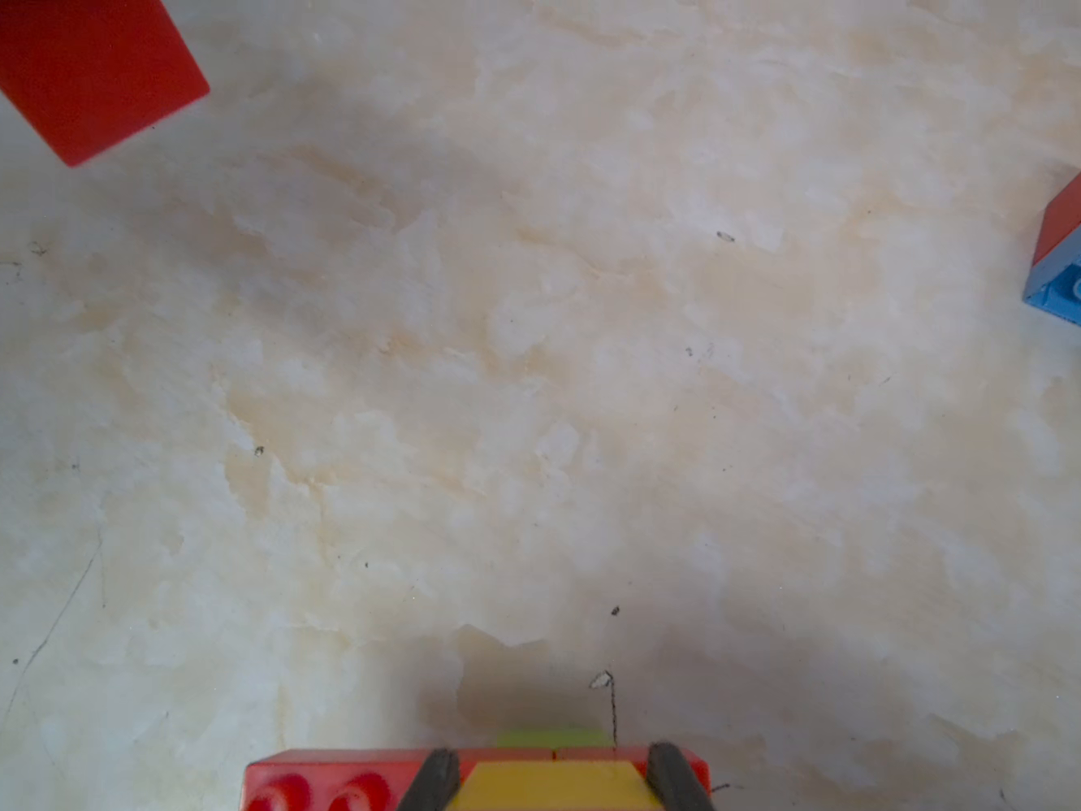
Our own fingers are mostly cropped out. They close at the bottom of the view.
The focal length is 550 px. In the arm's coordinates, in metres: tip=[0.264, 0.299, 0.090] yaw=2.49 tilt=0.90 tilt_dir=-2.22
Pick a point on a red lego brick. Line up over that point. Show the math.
Red lego brick: pixel (96, 69)
Where the gripper would land: (558, 781)
Offset right in the picture: about -0.087 m
Offset up in the picture: about 0.112 m
Picture right, in the arm's axes = (cos(yaw), sin(yaw)) = (cos(2.49), sin(2.49)) = (-0.795, 0.606)
Picture up, in the arm's axes = (-sin(yaw), cos(yaw)) = (-0.606, -0.795)
Move = offset right * picture right + offset up * picture up = -0.087 * (-0.795, 0.606) + 0.112 * (-0.606, -0.795) = (0.001, -0.142) m
Target = tip + move = (0.264, 0.299) + (0.001, -0.142) = (0.265, 0.157) m
Length of the move = sqrt(0.001^2 + (-0.142)^2) = 0.142 m
Lined up to begin with (within 0.02 m)? 0.142 >= 0.02, so no
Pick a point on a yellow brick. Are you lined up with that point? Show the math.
Yellow brick: pixel (507, 787)
Where the gripper would land: (558, 781)
Offset right in the picture: about -0.008 m
Offset up in the picture: about 0.000 m
Picture right, in the arm's axes = (cos(yaw), sin(yaw)) = (cos(2.49), sin(2.49)) = (-0.795, 0.606)
Picture up, in the arm's axes = (-sin(yaw), cos(yaw)) = (-0.606, -0.795)
Move = offset right * picture right + offset up * picture up = -0.008 * (-0.795, 0.606) + 0.000 * (-0.606, -0.795) = (0.006, -0.005) m
Target = tip + move = (0.264, 0.299) + (0.006, -0.005) = (0.270, 0.294) m
Length of the move = sqrt(0.006^2 + (-0.005)^2) = 0.008 m
Lined up (within 0.02 m)? 0.008 < 0.02, so yes
